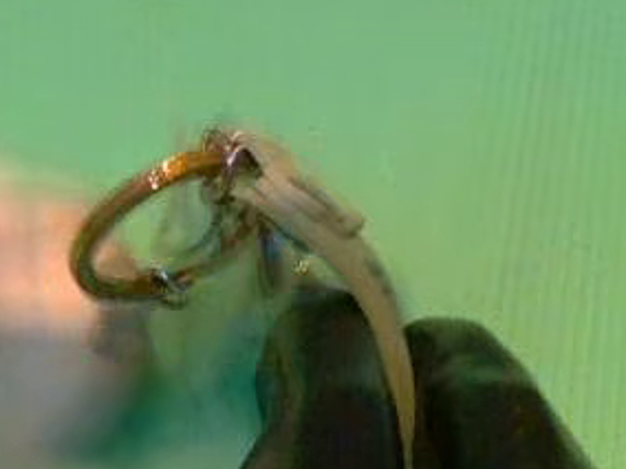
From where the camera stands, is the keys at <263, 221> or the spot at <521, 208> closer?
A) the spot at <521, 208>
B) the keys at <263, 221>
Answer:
B)
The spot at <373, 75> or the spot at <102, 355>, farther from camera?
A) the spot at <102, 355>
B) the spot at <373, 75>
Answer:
B)
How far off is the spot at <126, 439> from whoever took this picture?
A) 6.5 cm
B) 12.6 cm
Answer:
B)
